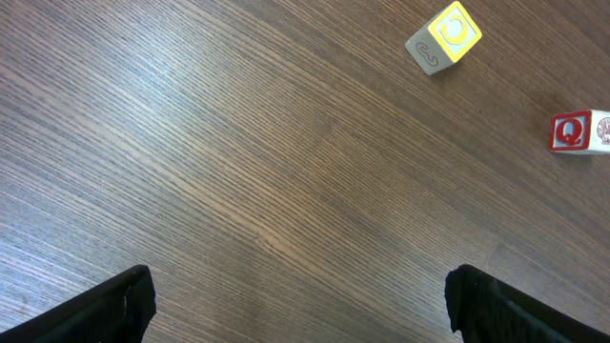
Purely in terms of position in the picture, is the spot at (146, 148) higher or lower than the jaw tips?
Higher.
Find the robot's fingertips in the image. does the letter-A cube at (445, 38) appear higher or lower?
Higher.
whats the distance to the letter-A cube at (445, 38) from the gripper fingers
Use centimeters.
About 18.2cm.
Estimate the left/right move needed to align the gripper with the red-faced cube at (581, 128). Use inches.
8.1in right.
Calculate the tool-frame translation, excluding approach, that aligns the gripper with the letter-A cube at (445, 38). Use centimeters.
9.0cm right and 6.3cm up.
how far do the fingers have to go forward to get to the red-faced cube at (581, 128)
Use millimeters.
About 149mm.
